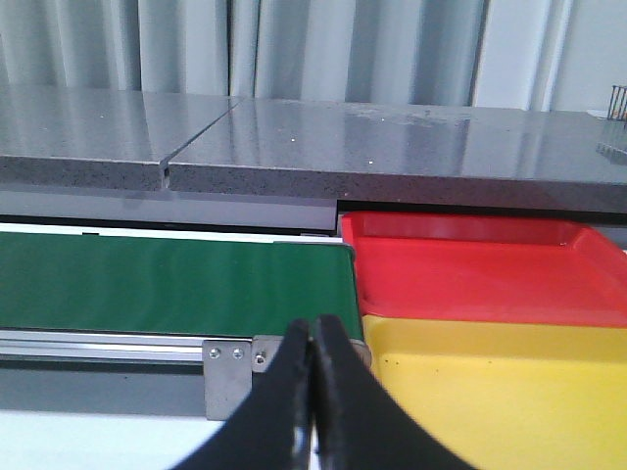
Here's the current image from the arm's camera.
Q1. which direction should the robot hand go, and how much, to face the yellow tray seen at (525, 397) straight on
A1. Right: 16.3 centimeters and down: 18.8 centimeters.

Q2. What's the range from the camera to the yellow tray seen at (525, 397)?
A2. 37.8 centimeters.

